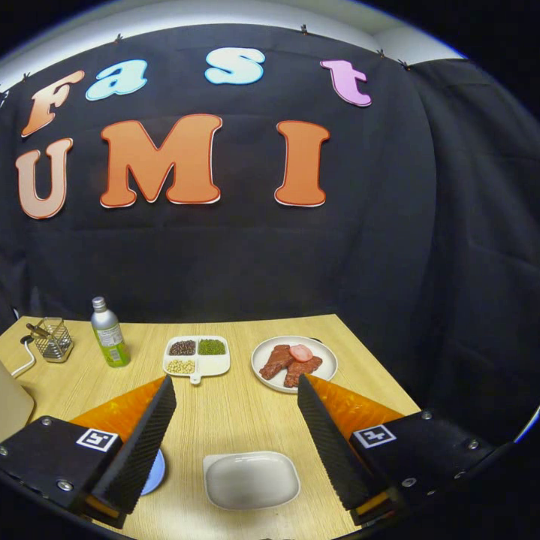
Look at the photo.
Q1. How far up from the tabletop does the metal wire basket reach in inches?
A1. roughly 4.2 inches

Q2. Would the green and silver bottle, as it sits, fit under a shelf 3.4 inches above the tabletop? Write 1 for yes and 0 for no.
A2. 0

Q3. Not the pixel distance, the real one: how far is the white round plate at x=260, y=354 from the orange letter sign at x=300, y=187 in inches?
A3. roughly 21.1 inches

